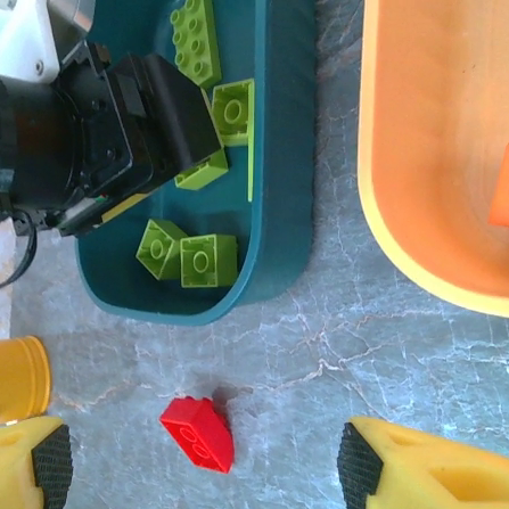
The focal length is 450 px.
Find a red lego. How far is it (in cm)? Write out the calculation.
Position in the image: (199, 429)
Edge pixels: (175, 398), (230, 468)
Size in pixels = √((230 - 175)² + (468 - 398)²) = 89 px
Actual size ≈ 5.6 cm
Depth = focal length × actual size / size in pixels = 450 × 5.6 / 89 = 28.3 cm
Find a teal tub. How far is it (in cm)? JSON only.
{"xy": [268, 37], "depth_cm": 19.4}
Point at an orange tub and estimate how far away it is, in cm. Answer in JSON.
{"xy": [462, 74], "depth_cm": 19.0}
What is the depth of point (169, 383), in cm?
33.8
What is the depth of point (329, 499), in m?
0.240
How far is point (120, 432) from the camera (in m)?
0.386
